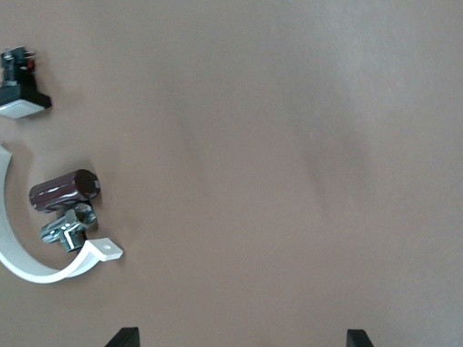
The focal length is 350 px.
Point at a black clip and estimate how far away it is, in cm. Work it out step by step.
Pixel: (15, 85)
Edge pixels: (0, 55), (22, 117)
Size in pixels = √((22 − 0)² + (117 − 55)²) = 66 px
Real size ≈ 6.1 cm
Distance = focal length × real size / size in pixels = 350 × 6.1 / 66 = 32.3 cm
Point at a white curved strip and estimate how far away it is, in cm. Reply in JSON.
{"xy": [9, 239], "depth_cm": 37.7}
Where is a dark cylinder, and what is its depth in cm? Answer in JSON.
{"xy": [64, 190], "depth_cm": 32.2}
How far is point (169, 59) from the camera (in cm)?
30.6
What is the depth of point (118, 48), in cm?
32.1
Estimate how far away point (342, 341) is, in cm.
28.2
